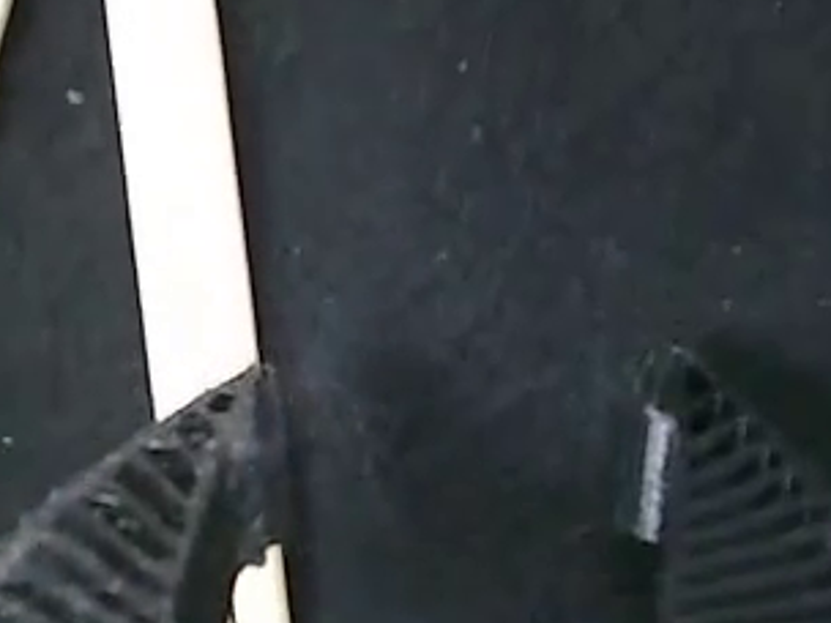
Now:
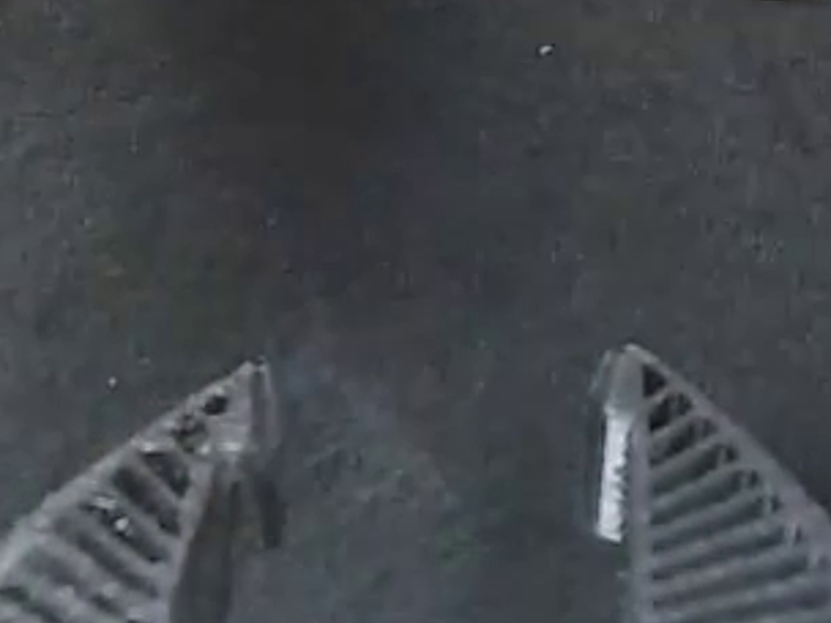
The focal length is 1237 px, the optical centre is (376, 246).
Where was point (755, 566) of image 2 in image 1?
on the gripper
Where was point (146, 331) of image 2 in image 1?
[283, 213]
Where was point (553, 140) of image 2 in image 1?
out of view
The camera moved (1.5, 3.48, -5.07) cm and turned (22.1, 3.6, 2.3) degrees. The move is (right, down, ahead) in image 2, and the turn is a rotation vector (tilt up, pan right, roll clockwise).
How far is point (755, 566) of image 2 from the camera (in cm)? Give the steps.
Same point in image 1: it moves with the camera, so can't triangulate
Depth ≈ 10.0 cm
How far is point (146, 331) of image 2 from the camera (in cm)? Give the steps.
Same point in image 1: (283, 213)
Lens distortion: small
Without the rotation = (283, 213) rotated by (-22.1, -3.6, -2.3) degrees = (203, 718)
Disparity in y = 718 − 331 = 387 px
Pixels from centre = 718 − 246 = 472 px
Depth = (focal length × move down − pixels from centre × move ahead) ÷ disparity = (1237 × 3.48 − 472 × (-5.07)) ÷ 387 = (4304.76 − (-2393.04)) ÷ 387 = 6697.8 ÷ 387 = 17.3 cm
